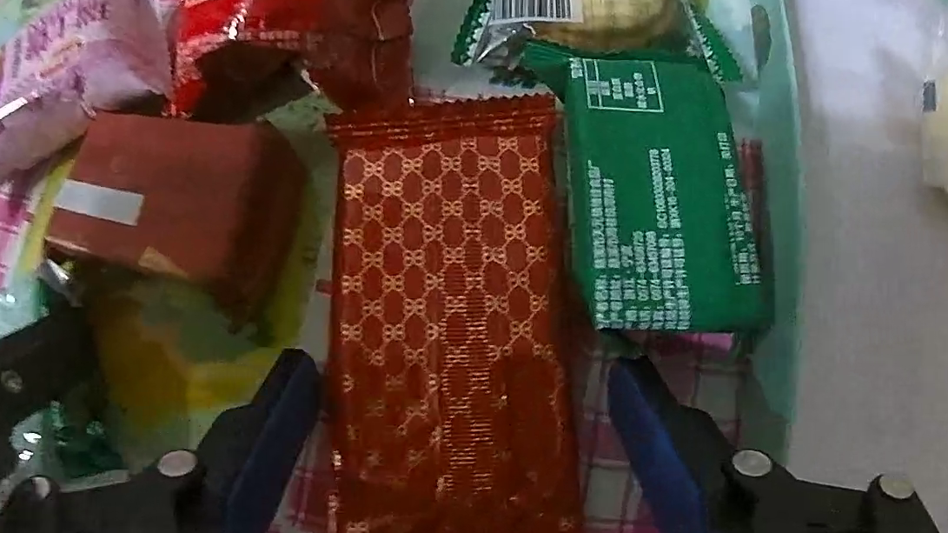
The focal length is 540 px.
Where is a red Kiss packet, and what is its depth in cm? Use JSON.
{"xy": [455, 460], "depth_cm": 10.9}
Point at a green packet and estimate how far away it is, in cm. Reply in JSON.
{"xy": [663, 240], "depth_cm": 10.7}
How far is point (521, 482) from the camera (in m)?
0.107
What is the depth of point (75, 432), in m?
0.101
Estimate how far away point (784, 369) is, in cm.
9.5
